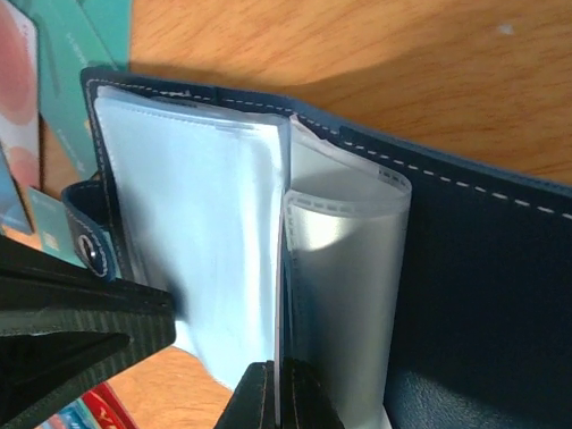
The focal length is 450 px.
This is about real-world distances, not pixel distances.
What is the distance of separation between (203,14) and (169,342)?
105 millimetres

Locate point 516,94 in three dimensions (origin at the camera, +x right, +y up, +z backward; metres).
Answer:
(0.040, 0.021, -0.079)

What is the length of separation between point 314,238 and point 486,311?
0.041m

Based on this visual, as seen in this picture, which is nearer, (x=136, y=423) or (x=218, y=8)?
(x=218, y=8)

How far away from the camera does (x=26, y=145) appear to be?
0.621 feet

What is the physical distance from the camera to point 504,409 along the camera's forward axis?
10.4 cm

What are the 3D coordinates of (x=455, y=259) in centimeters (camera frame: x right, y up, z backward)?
(3.6, -1.0, -9.6)

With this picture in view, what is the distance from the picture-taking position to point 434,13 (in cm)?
8.2

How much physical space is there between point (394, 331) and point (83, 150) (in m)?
0.128

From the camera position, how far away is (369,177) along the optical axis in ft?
0.313

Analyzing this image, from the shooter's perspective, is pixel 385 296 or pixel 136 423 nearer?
pixel 385 296

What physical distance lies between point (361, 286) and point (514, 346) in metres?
0.036

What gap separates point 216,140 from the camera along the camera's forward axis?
110 millimetres

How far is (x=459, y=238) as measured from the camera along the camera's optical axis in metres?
0.093

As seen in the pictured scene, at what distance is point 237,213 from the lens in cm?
11.8

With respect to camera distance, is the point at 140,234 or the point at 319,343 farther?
the point at 140,234

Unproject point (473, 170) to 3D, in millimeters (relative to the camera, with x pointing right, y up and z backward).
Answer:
(36, 8, -86)

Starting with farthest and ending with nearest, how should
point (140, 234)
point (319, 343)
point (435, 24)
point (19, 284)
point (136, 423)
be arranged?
point (136, 423) → point (140, 234) → point (19, 284) → point (319, 343) → point (435, 24)

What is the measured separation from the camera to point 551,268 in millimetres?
86

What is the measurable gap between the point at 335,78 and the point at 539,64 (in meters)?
0.039

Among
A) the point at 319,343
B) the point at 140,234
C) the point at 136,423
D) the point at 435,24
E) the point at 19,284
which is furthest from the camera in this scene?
the point at 136,423

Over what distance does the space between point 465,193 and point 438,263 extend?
0.018 m

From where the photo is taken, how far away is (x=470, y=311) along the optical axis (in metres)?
0.099
